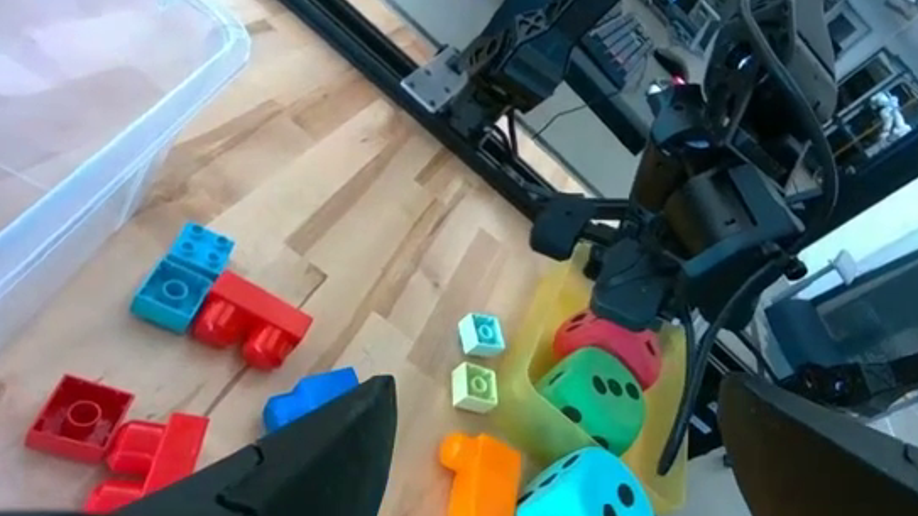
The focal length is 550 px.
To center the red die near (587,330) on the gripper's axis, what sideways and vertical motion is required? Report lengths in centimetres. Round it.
6 to the right, then 14 down
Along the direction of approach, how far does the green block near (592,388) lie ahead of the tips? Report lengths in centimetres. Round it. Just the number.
30
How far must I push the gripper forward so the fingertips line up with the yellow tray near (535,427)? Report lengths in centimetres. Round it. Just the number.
28
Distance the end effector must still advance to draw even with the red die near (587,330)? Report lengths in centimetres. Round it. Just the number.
36
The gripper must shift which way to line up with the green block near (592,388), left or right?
right
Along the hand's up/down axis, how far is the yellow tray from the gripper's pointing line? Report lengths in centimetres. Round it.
19 down
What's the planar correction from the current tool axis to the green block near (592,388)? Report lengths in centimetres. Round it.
5 to the right, then 16 down
